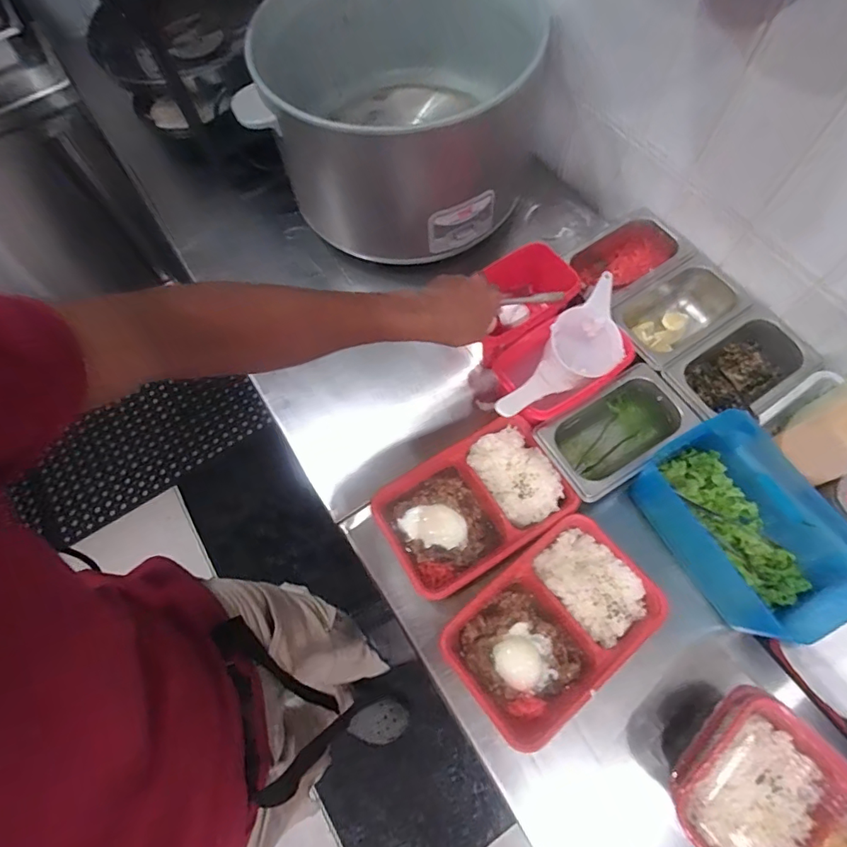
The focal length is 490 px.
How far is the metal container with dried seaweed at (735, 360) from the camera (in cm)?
62.7
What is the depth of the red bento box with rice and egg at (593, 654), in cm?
52.2
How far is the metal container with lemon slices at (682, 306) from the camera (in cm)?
66.1
